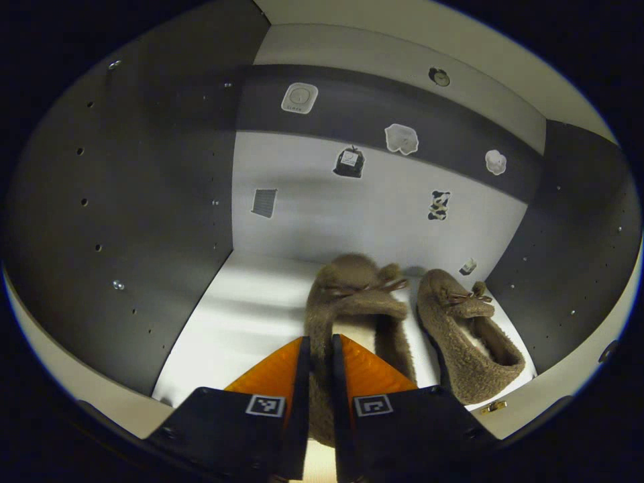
In camera coordinates, pixel (475, 304) has a depth of seven inches.
From pixel (345, 100) to the white bottom shelf at pixel (240, 315) it is thirteen inches.
Seen from the camera, the white bottom shelf at pixel (240, 315) lies at a depth of nine inches.
From the viewpoint of this photo, pixel (345, 100) is eight inches away.
From the viewpoint of this photo, pixel (262, 340) is eight inches away.
In this image, the depth of pixel (235, 134) is roughly nine inches.
Pixel (205, 246) has a depth from the camera of nine inches.
